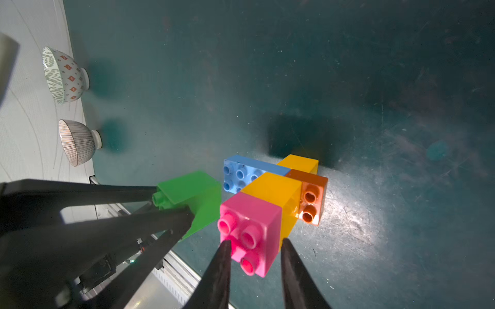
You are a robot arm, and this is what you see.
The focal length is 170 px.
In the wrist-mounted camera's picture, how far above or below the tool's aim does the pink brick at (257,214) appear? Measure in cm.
1.7 centimeters up in the tool frame.
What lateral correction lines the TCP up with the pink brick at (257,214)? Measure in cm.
Something like 0.3 centimeters to the right.
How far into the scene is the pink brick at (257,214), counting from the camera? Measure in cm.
9.5 centimeters or so.
